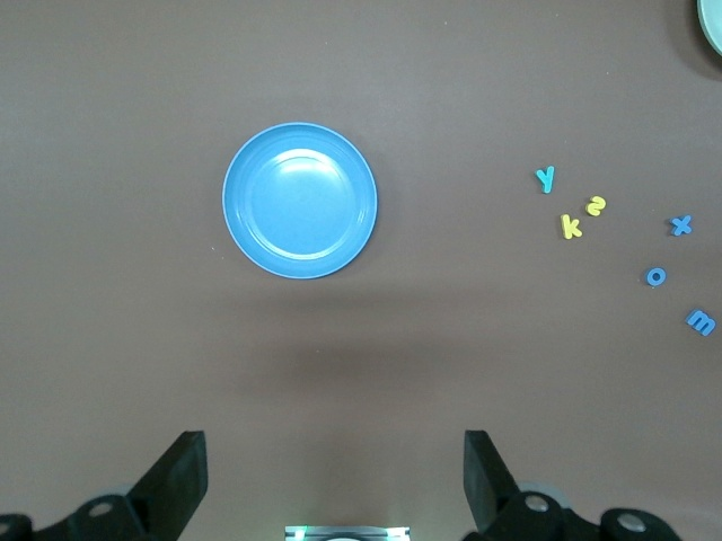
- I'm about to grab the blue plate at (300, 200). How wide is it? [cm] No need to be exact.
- 20 centimeters.
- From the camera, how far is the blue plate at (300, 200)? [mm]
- 574 millimeters.
